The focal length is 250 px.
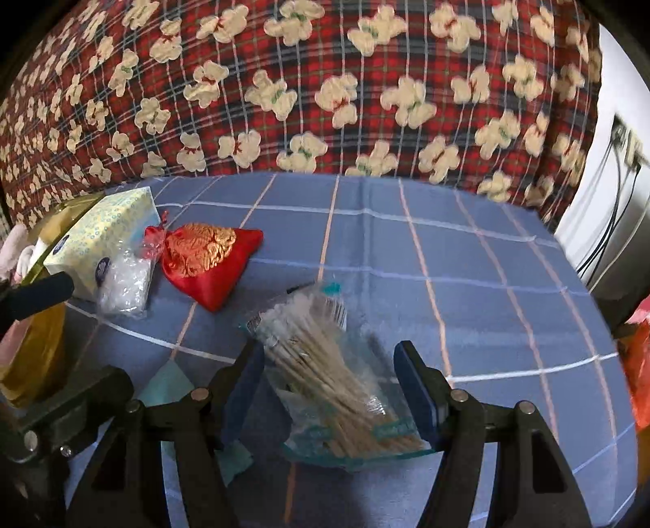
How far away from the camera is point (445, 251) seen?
0.743ft

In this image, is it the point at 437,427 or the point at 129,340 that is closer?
the point at 437,427

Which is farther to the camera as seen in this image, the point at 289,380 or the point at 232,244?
the point at 232,244

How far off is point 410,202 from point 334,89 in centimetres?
18.4

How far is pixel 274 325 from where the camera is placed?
0.425 feet

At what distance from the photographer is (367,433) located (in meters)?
0.096

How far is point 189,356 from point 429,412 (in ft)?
0.465

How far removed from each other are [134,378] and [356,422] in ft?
0.477

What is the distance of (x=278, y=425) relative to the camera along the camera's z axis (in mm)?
115

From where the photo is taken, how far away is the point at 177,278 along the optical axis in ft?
0.536

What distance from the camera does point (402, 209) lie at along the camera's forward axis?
0.279 m

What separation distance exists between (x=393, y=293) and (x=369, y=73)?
28.2cm

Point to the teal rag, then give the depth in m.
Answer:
(167,386), 0.108 m

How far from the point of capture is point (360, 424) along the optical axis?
9.9 cm

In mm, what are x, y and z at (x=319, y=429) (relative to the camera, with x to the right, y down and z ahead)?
(-4, 70, 101)

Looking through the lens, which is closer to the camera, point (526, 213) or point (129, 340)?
point (129, 340)

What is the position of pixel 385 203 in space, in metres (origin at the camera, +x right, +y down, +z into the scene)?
(0.070, -0.092, 0.286)

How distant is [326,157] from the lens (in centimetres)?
33.6
